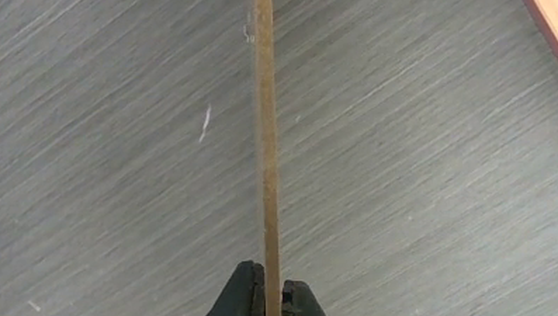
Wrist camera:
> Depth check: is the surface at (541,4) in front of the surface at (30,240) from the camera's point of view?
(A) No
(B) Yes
(B)
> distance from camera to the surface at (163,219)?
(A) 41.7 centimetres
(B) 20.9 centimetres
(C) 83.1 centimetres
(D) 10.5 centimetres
(A)
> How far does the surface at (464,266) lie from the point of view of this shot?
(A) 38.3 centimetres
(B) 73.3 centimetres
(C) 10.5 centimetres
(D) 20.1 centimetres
(A)
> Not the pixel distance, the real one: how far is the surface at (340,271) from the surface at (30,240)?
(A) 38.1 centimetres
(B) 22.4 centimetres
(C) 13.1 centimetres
(B)
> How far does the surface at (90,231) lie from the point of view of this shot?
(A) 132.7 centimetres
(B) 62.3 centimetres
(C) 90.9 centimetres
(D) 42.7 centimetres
(D)
